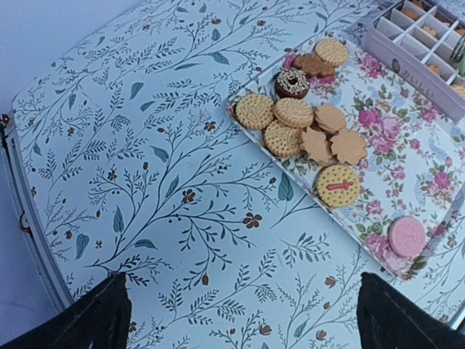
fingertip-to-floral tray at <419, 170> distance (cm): 28.8
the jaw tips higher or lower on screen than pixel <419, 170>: lower
